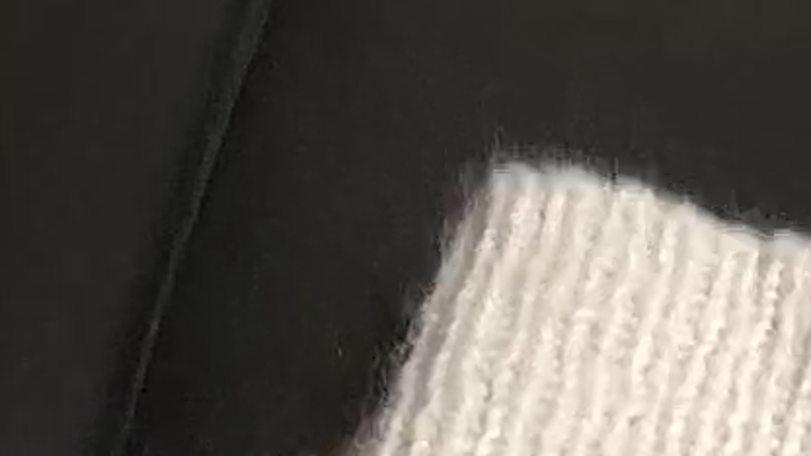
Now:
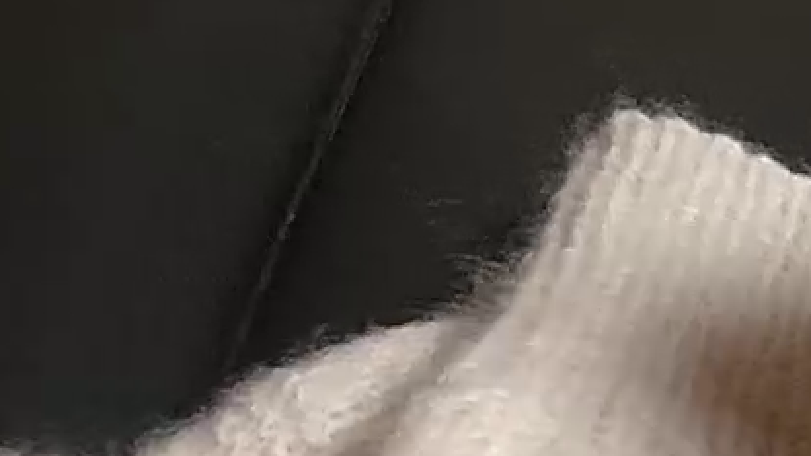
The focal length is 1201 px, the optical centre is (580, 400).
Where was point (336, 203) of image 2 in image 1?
[201, 313]
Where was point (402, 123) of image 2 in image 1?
[277, 187]
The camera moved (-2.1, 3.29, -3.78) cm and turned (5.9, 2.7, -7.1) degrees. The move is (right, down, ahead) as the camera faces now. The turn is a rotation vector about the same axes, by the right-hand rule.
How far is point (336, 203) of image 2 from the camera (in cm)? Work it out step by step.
Same point in image 1: (201, 313)
Lens distortion: too large to triangulate
Depth by eye ~ 21.3 cm
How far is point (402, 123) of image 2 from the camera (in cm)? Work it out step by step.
Same point in image 1: (277, 187)
Lens distortion: too large to triangulate
Depth by eye ~ 23.3 cm
